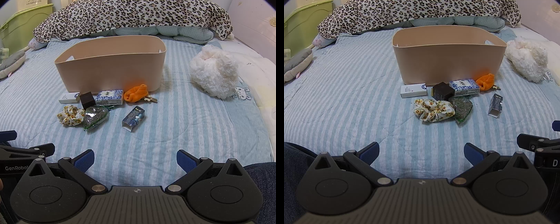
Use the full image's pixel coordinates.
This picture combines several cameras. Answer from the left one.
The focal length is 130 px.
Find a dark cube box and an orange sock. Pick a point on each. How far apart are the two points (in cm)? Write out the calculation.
Dark cube box: at (88, 100), depth: about 28.1 cm
Orange sock: at (136, 94), depth: about 29.8 cm
Gap across the image: about 11.2 cm
Depth gap = 29.8 - 28.1 = 1.7 cm
Total distance = sqrt(gap across the image^2 + depth gap^2) = sqrt(11.2^2 + 1.7^2) = 11.3 cm
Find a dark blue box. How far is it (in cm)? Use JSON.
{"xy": [133, 118], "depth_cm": 25.5}
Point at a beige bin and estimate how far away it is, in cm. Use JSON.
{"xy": [110, 68], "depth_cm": 26.7}
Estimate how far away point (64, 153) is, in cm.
23.8
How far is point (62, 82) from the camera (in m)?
0.39
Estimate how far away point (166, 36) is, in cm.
74.6
